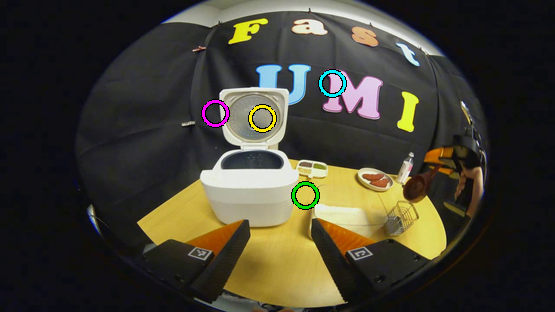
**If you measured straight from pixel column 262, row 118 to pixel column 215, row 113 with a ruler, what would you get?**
About 57.0 cm

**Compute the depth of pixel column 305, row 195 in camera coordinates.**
About 49.2 cm

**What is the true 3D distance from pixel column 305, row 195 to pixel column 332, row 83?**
About 67.7 cm

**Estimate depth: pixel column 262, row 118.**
About 47.0 cm

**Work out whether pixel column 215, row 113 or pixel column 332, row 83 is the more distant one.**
Pixel column 215, row 113

